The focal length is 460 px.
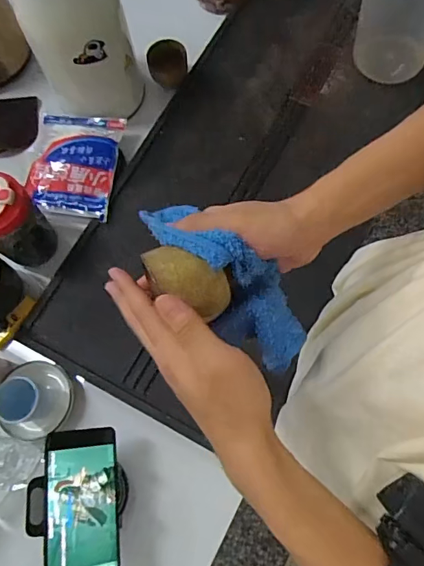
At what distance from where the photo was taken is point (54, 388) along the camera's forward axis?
622 millimetres

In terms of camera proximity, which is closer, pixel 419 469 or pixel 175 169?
pixel 419 469

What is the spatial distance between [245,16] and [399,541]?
82.9 centimetres

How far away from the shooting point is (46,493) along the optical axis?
1.644 feet

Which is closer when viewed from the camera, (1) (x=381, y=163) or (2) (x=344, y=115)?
(1) (x=381, y=163)

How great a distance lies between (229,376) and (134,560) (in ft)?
1.385

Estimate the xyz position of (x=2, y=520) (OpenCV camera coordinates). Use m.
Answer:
(-0.263, 0.297, 0.588)

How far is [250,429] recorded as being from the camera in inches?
11.37

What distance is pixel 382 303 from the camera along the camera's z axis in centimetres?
35.7

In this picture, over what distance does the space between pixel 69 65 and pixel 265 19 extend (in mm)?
365

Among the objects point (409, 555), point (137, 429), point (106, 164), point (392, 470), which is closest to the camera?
point (409, 555)

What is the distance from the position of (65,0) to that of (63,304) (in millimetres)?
385

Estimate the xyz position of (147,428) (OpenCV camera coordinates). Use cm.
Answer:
(-8.3, 18.8, 60.5)

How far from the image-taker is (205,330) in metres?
0.295

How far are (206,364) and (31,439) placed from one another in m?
0.412

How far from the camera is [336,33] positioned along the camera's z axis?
78.8 centimetres

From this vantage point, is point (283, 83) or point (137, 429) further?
point (283, 83)

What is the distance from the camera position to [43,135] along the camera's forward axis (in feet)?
2.386

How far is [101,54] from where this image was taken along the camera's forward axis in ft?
2.099

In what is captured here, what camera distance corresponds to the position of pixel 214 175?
0.715 m

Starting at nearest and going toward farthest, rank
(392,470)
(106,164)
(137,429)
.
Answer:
(392,470) → (137,429) → (106,164)

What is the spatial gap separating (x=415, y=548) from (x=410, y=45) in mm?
771

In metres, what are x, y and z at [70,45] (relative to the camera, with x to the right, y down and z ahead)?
(-0.194, -0.327, 0.636)
